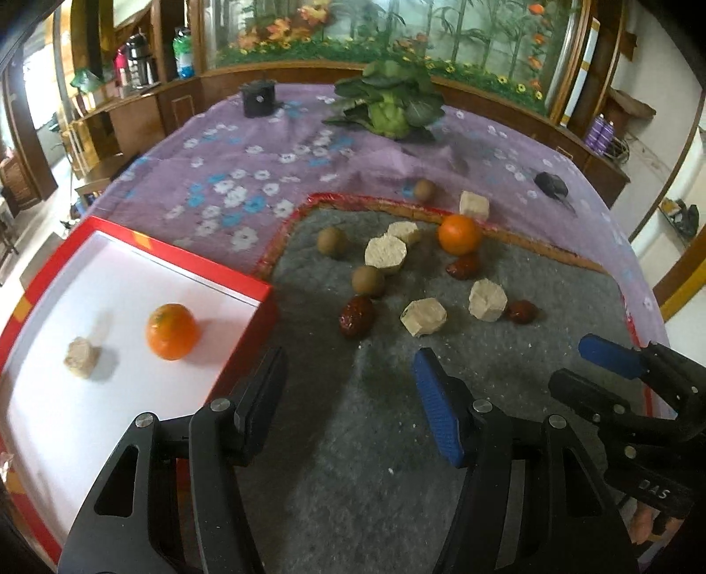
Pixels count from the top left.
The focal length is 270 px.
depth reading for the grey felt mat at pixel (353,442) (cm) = 12.8
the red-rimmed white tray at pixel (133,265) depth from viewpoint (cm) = 18.2
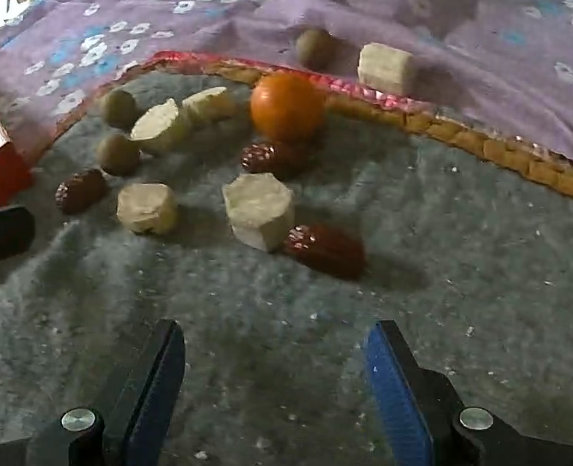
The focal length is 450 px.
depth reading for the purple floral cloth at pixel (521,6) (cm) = 30.3
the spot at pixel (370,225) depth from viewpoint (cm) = 18.9
